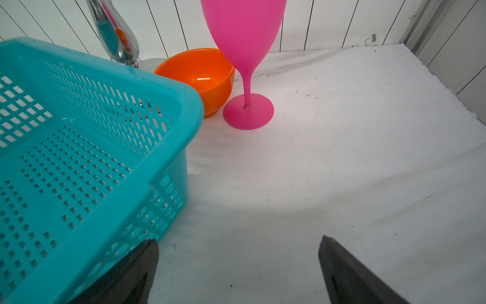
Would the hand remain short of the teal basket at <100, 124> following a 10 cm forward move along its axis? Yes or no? yes
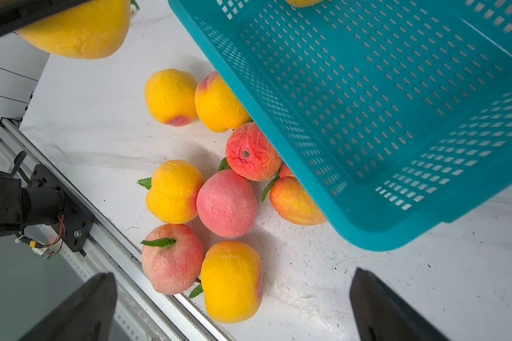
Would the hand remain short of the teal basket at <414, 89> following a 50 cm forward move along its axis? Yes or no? no
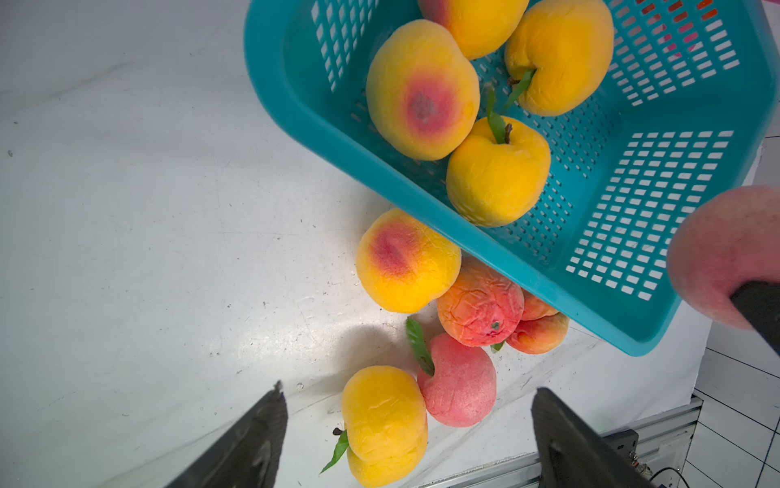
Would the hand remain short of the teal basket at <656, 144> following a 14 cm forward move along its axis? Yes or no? yes
